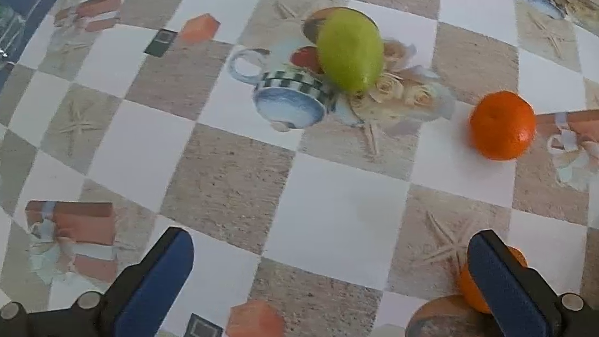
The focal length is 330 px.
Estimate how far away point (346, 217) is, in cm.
17.3
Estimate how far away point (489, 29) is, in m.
0.222
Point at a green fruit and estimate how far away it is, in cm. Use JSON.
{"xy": [350, 49], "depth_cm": 17.7}
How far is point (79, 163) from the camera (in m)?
0.182
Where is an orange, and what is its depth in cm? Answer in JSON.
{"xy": [502, 121], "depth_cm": 15.9}
